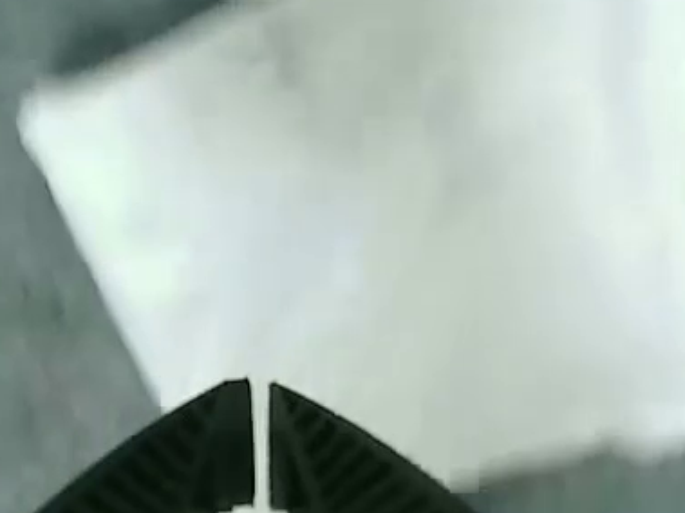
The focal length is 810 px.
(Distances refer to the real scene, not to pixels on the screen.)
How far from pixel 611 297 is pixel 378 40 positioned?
0.309 ft

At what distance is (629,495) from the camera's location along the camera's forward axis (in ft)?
0.789

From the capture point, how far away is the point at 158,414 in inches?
9.02

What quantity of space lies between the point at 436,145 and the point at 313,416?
4.44 inches

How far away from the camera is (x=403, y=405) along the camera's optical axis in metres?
0.232

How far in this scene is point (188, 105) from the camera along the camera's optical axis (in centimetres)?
21.3

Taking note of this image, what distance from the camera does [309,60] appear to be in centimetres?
21.2

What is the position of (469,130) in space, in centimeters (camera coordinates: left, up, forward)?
(-3.3, 3.3, 21.7)

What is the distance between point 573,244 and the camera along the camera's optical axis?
0.736 ft

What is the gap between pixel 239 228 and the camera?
0.219 m

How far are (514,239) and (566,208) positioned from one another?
0.052 ft

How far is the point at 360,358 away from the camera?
228mm

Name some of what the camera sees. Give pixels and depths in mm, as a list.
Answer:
- white shirt (450, 190): 220 mm

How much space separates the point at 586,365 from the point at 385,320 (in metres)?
0.058

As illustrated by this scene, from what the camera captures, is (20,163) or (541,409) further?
(541,409)

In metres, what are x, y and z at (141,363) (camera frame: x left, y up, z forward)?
(0.056, -0.030, 0.226)
